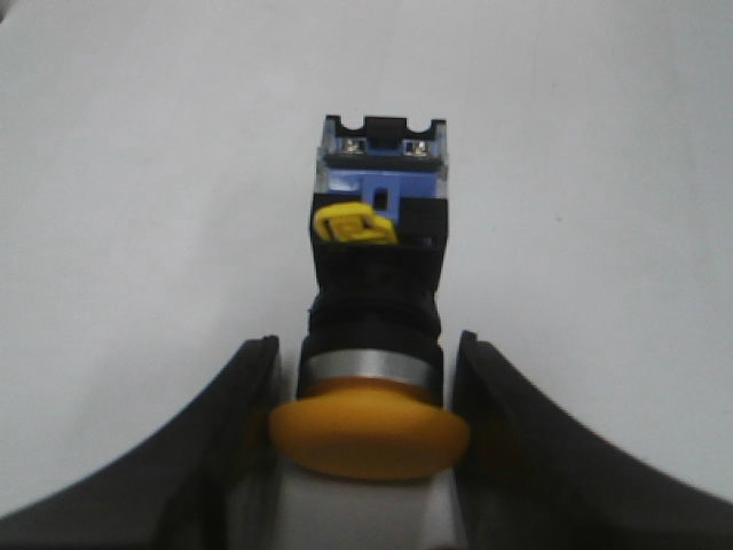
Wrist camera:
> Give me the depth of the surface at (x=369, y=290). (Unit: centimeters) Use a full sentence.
The surface at (x=369, y=290) lies at roughly 11.1 cm from the camera.
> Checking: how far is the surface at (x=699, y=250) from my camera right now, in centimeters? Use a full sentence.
The photo places the surface at (x=699, y=250) at a depth of 15.7 cm.
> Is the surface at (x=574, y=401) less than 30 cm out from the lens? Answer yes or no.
Yes
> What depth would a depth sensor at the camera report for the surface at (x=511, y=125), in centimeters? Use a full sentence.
The surface at (x=511, y=125) sits 18.4 cm from the camera.
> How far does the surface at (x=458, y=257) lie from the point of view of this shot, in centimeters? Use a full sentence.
The estimated depth of the surface at (x=458, y=257) from the camera is 15.7 cm.
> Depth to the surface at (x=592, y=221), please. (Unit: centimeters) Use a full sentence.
The distance from the camera to the surface at (x=592, y=221) is 16.2 cm.
